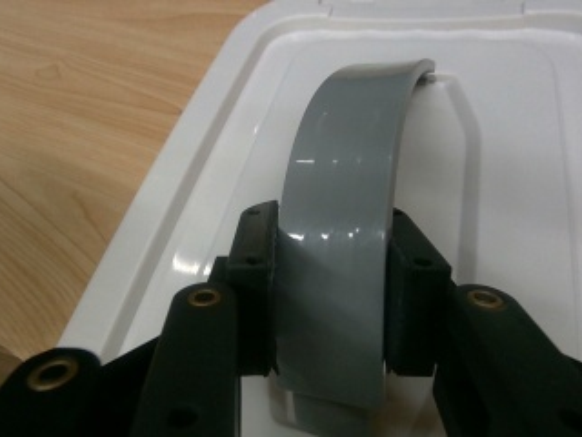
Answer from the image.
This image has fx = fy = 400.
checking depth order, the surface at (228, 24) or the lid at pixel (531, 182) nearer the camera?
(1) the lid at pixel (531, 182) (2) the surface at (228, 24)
1
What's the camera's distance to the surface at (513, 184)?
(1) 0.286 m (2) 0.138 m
2
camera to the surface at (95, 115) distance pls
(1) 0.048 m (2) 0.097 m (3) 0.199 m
3
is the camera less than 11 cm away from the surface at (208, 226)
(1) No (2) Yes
1
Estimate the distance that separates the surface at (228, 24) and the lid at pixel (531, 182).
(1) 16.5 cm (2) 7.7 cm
1
